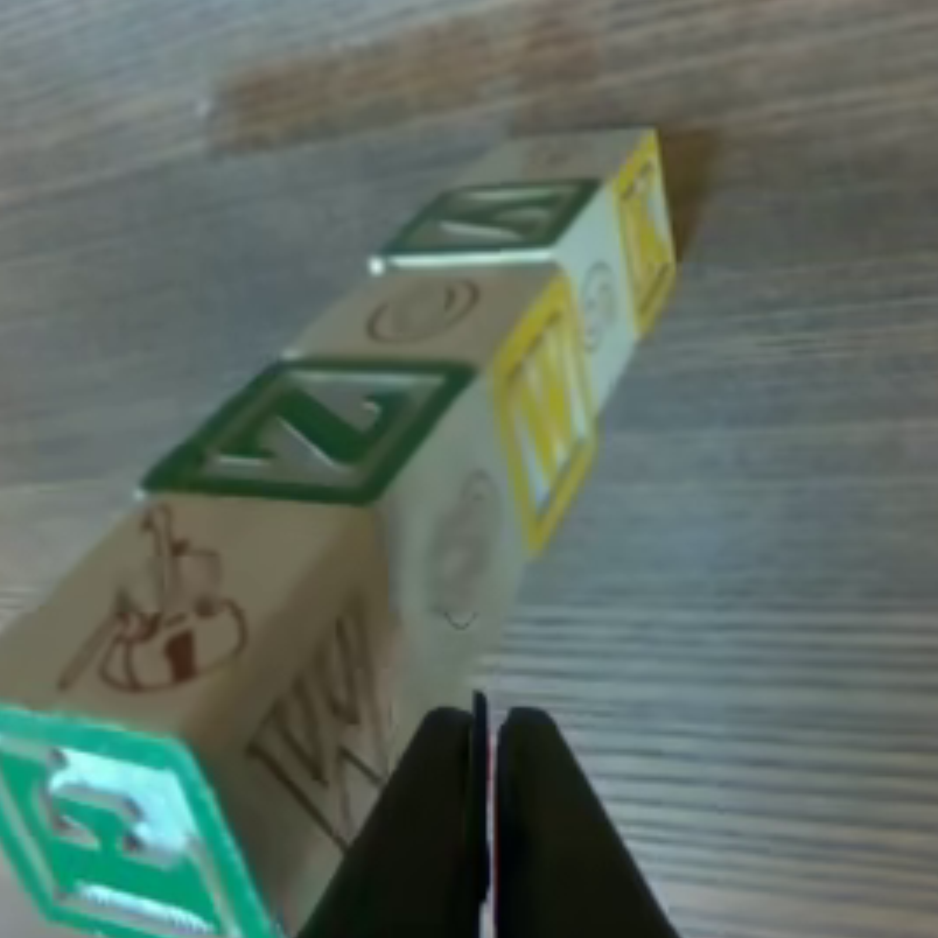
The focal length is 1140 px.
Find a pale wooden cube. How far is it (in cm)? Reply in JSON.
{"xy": [558, 201], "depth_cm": 17.8}
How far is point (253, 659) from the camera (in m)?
0.095
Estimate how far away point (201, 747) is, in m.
0.088
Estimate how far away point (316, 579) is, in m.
0.103
